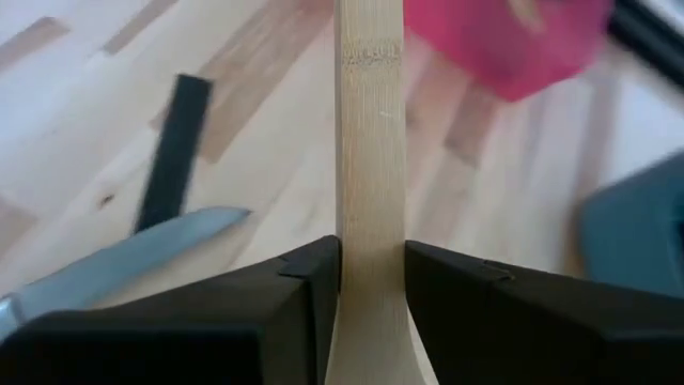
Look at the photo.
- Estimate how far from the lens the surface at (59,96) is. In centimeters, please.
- 20.0 centimeters.
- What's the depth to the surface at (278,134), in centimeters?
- 23.8 centimeters.
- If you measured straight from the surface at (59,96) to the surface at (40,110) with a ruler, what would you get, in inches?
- 0.5 inches.
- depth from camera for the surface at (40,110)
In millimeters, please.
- 195 millimeters.
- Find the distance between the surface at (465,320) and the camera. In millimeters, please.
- 67 millimeters.
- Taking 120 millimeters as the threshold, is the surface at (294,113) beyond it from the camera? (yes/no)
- Yes.
